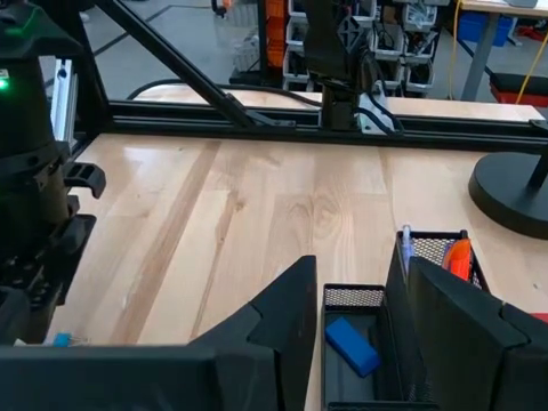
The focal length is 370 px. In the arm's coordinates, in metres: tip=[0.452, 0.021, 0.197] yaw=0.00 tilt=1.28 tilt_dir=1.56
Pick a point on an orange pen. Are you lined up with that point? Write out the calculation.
Orange pen: at (456, 257)
Where the gripper would land if lowered vertically: below the picture
Error right in the picture: about 0.078 m
Error up in the picture: about 0.097 m
Picture right, in the arm's axes = (cos(yaw), sin(yaw)) = (cos(0.00), sin(0.00)) = (1.000, 0.000)
Picture up, in the arm's axes = (-sin(yaw), cos(yaw)) = (0.000, 1.000)
Move = error right * picture right + error up * picture up = 0.078 * (1.000, 0.000) + 0.097 * (0.000, 1.000) = (0.078, 0.097) m
Target = tip + move = (0.452, 0.021) + (0.078, 0.097) = (0.530, 0.118) m
Length of the move = sqrt(0.078^2 + 0.097^2) = 0.124 m
Lined up (within 0.02 m)? 0.124 >= 0.02, so no
